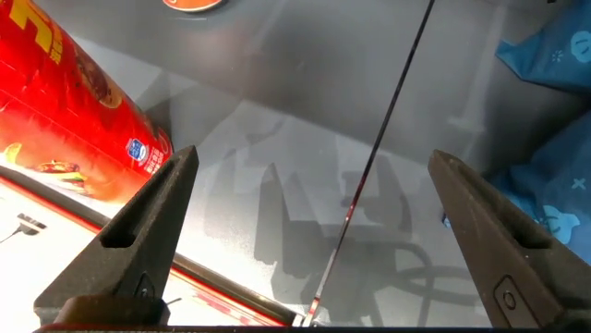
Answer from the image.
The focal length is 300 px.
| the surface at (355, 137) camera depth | 8.8 inches. |
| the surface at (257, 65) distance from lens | 10.1 inches. |
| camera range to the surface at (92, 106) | 5.9 inches. |
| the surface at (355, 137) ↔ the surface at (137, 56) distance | 8.2 inches. |
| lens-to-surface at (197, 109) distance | 9.7 inches. |
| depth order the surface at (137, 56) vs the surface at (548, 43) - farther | The surface at (137, 56). |
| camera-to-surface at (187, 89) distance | 10.0 inches. |
